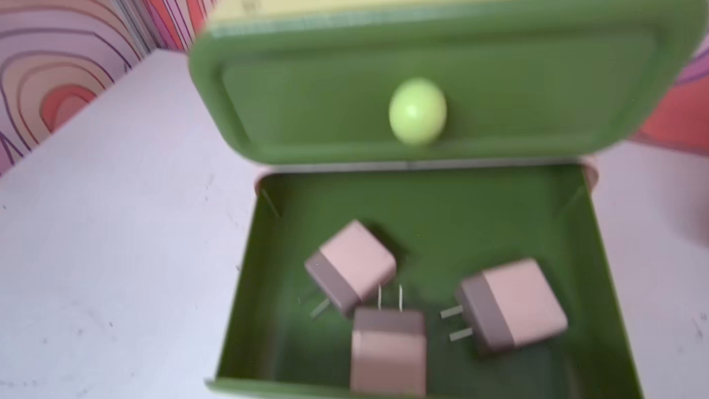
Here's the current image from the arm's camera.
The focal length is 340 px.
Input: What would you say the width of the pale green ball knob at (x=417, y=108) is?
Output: 23 millimeters.
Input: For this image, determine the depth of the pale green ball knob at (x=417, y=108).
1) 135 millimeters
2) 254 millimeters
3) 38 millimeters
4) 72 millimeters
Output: 1
